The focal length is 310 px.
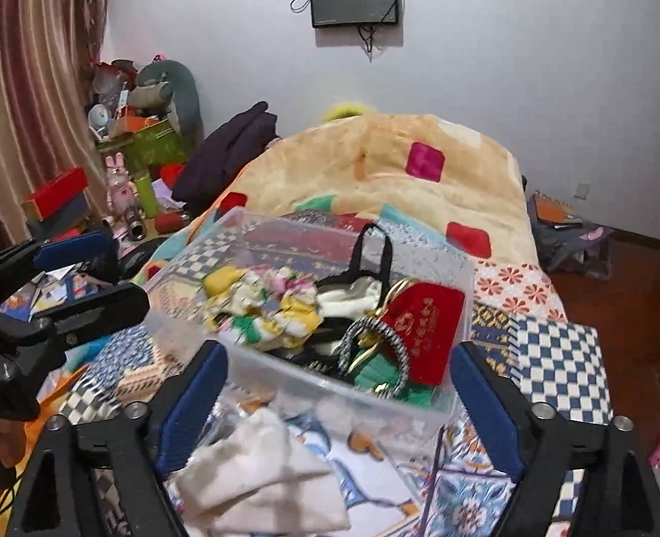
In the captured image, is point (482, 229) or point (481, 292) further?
point (482, 229)

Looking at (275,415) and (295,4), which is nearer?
(275,415)

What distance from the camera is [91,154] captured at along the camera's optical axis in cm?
134.7

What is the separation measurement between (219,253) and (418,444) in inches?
10.34

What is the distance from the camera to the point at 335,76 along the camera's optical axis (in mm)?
1326

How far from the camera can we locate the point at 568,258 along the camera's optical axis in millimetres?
1084

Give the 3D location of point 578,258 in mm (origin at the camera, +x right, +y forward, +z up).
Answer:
(1082, 1063, 39)

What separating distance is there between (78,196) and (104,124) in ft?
2.703

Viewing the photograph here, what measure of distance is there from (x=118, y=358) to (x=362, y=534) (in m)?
0.277

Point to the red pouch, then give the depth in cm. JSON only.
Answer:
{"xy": [423, 329], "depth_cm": 22.0}

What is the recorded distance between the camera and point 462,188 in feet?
2.094

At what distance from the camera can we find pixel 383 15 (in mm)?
1014

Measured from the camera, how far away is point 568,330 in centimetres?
27.7

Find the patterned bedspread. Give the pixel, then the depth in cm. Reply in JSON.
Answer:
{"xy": [464, 503], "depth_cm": 16.4}

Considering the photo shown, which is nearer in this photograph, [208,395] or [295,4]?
[208,395]

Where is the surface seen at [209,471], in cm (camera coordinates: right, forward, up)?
(-7.6, 15.7, -12.7)

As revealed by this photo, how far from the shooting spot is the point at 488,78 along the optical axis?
1108 millimetres

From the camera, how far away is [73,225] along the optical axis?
0.923m

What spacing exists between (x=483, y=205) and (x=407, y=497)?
1.960ft
